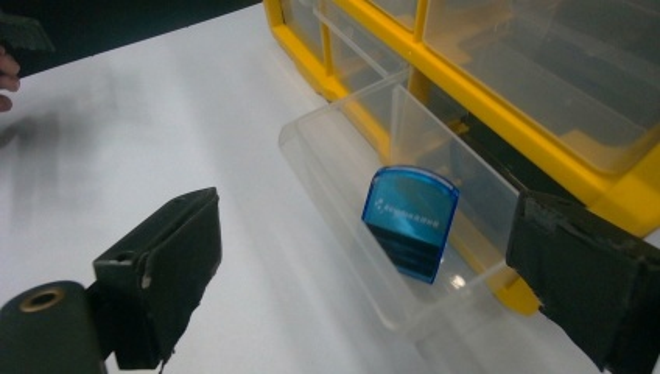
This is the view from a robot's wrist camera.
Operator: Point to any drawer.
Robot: column 366, row 203
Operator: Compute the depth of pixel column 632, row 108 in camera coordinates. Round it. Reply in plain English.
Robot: Pixel column 632, row 108 appears at a camera distance of 0.11 m.
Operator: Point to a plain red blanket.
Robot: I don't see any plain red blanket in this image.
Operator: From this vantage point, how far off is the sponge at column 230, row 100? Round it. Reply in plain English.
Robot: I don't see the sponge anywhere in the frame.
